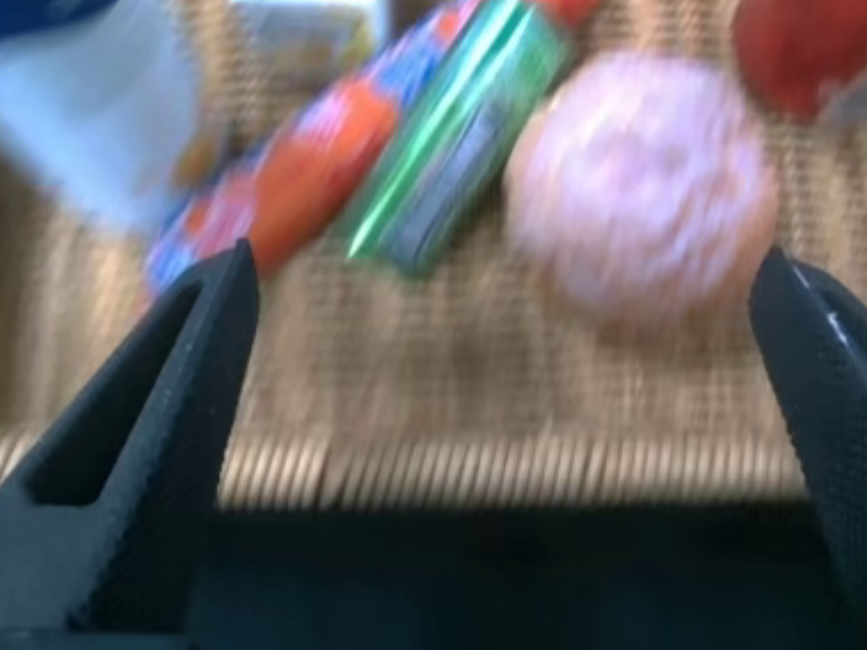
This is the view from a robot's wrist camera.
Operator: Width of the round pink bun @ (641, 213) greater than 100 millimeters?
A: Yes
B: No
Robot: B
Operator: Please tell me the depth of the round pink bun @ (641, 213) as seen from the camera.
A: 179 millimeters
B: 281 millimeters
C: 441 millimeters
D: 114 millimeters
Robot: A
